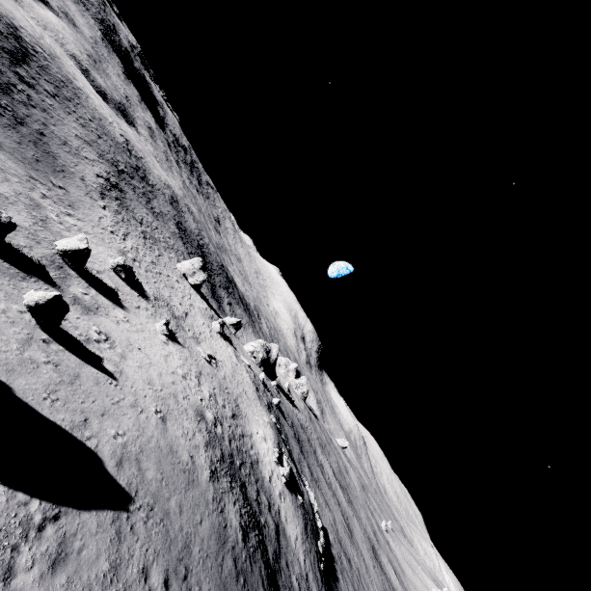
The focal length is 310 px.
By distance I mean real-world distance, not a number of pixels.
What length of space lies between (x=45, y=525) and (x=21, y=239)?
18.2 metres

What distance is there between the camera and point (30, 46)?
151 feet

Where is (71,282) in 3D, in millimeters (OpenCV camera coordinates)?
(-15180, -909, 20912)

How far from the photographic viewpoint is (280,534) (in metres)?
23.7

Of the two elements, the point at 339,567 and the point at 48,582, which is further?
the point at 339,567

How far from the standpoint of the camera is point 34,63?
44.5 metres

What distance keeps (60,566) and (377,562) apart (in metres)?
90.6

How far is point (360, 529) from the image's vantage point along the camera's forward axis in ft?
249

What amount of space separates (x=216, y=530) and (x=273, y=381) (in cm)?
6555

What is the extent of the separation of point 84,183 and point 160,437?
40.3 m

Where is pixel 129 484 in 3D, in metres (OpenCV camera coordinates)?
(-6.14, 6.97, 11.41)

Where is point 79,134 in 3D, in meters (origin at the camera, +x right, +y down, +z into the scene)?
(-33.68, -25.02, 48.02)

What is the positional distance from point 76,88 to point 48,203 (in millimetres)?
44208

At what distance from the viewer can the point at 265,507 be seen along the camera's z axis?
23.7 meters

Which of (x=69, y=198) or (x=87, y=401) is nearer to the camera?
(x=87, y=401)

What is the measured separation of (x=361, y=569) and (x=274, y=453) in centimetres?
3877

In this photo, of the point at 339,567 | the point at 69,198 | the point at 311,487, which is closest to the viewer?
the point at 69,198

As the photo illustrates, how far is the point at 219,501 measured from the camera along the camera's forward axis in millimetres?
16870

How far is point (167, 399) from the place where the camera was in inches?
757

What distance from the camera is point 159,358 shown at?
24.0m

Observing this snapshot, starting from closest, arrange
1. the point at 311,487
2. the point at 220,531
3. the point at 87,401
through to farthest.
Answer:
the point at 87,401, the point at 220,531, the point at 311,487

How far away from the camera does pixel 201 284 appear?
60.6m

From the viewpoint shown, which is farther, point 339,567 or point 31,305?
point 339,567
